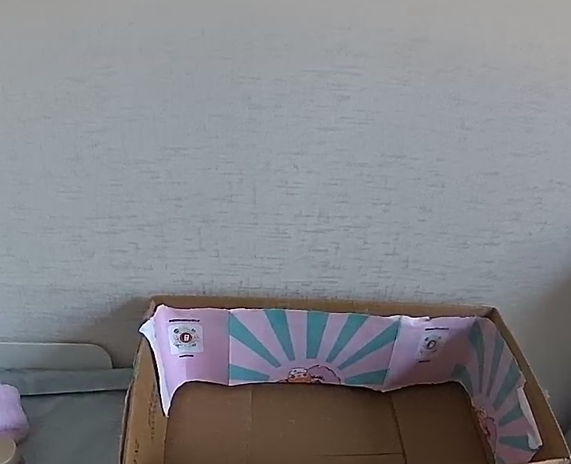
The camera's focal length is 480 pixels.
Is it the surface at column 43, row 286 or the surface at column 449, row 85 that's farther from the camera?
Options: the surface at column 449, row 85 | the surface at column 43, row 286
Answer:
the surface at column 43, row 286
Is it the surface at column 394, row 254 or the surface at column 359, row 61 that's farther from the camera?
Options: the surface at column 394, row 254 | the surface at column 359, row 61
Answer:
the surface at column 394, row 254
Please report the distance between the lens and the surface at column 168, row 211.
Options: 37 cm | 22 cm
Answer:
37 cm
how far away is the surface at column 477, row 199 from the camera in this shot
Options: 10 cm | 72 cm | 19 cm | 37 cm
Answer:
37 cm
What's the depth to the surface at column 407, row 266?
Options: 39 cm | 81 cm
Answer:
39 cm
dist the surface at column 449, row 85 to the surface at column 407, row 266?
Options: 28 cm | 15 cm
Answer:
15 cm
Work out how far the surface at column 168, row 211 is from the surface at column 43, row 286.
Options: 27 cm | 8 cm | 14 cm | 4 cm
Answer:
14 cm
